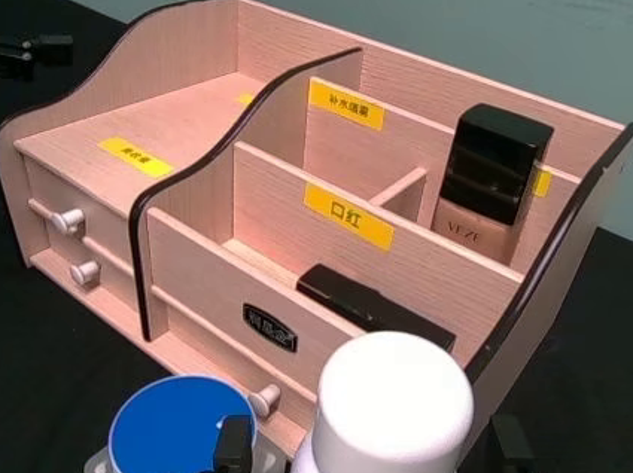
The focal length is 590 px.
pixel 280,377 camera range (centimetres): 25.8
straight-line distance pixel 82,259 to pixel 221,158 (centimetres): 11.4
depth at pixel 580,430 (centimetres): 30.0
